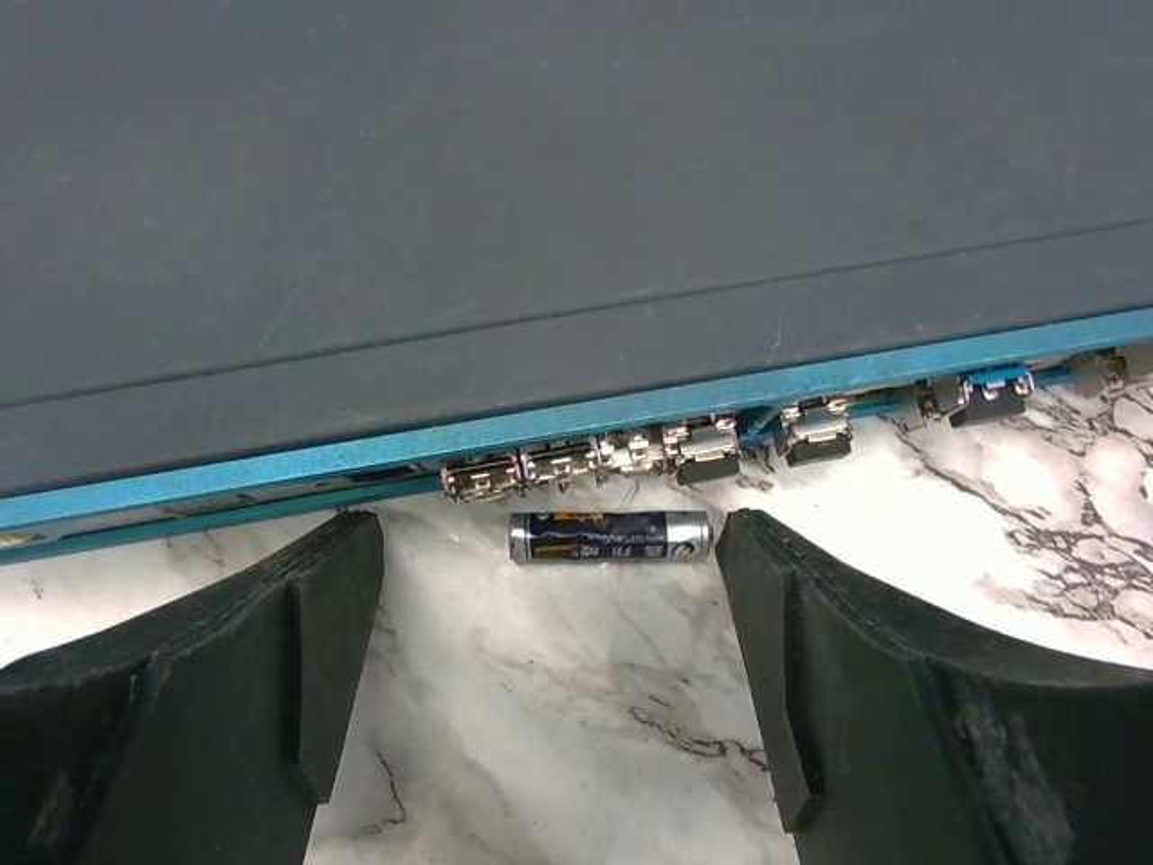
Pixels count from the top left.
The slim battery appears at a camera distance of 149 mm.
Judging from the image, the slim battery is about 43 mm long.
